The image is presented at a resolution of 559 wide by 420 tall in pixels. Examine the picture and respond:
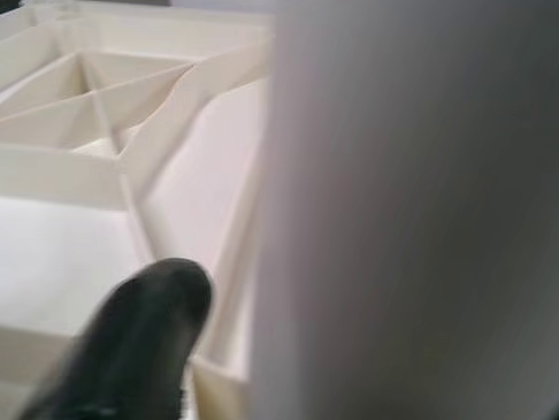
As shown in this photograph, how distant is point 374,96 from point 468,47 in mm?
14

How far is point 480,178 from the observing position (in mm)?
47

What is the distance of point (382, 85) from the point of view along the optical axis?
0.184 feet

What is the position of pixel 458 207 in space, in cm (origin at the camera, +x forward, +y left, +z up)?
(4.9, -1.9, 0.0)

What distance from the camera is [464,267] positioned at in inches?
2.01

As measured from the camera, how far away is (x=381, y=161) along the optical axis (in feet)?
0.178

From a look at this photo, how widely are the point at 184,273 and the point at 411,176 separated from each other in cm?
5.0

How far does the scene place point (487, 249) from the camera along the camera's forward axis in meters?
0.050

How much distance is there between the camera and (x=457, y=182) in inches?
1.90

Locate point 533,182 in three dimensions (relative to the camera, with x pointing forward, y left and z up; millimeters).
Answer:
(47, -26, 3)

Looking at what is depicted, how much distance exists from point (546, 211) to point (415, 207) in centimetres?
1.3

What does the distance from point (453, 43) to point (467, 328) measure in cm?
3.1

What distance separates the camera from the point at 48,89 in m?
0.294

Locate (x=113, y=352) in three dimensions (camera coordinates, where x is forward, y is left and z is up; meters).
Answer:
(0.062, 0.023, -0.019)

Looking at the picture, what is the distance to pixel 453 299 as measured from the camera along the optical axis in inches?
2.07

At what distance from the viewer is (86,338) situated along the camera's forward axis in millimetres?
66

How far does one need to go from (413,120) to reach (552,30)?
0.015 metres
